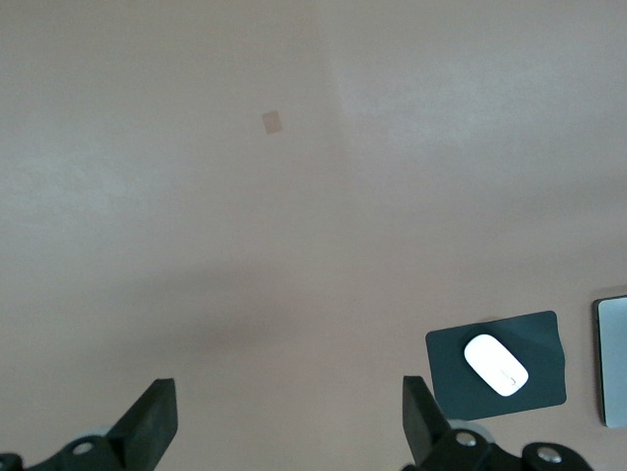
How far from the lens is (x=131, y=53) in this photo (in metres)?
0.543

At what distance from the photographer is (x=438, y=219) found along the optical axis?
568 mm

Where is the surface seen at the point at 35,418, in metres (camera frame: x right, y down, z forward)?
(-0.455, 0.299, 0.622)

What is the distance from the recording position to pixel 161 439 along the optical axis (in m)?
0.135

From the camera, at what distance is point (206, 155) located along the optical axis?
1.842 feet

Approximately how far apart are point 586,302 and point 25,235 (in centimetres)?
86.6

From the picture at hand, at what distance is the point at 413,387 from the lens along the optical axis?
0.453 ft

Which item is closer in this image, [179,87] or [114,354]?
[179,87]

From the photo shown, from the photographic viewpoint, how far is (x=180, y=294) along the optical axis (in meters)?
0.590

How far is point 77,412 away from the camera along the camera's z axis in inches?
24.38

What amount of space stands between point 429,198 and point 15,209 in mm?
622

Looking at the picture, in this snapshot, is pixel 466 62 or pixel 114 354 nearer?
pixel 466 62

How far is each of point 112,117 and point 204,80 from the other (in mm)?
145

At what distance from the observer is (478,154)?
1.821 ft

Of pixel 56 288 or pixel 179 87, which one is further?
pixel 56 288

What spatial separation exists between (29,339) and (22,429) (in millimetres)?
157

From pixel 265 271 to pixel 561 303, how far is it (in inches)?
17.97

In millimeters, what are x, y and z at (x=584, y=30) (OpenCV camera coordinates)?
(377, -285, 530)

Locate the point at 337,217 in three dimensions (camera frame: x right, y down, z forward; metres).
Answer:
(0.036, -0.027, 0.570)

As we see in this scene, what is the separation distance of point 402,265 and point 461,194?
136 millimetres

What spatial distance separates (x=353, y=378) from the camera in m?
0.603
